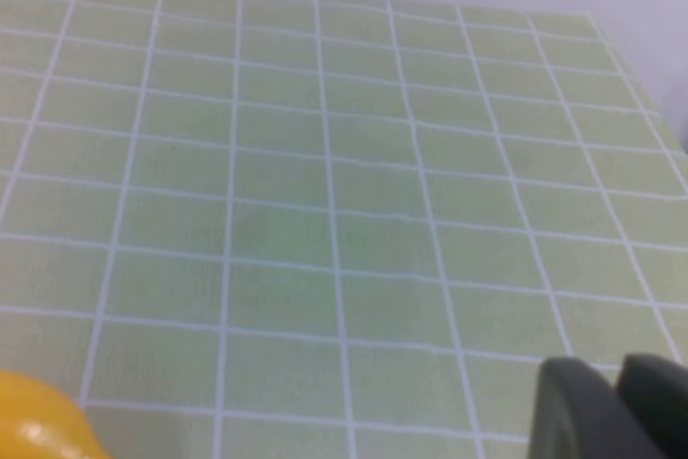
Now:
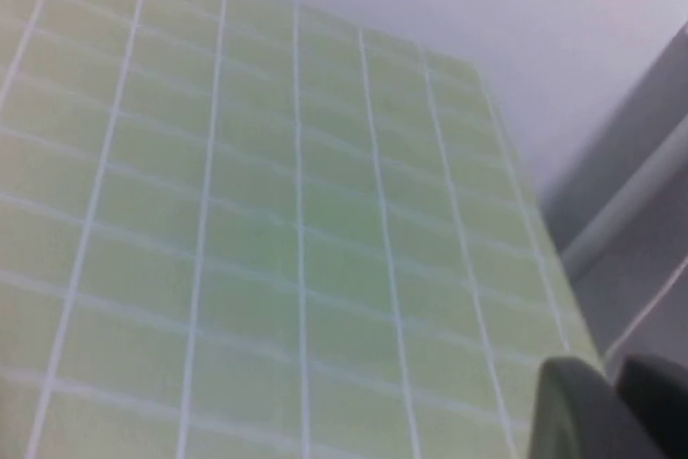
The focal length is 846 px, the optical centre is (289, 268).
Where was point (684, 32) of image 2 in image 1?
out of view
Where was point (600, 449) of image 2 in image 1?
on the gripper
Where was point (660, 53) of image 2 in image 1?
out of view
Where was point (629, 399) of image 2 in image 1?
on the gripper
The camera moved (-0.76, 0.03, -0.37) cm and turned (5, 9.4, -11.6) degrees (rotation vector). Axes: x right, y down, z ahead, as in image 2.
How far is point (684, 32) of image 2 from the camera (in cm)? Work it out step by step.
Same point in image 1: out of view, so can't triangulate
Depth ≈ 76.7 cm
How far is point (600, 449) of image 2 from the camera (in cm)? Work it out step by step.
Same point in image 1: it moves with the camera, so can't triangulate
Depth ≈ 8.7 cm
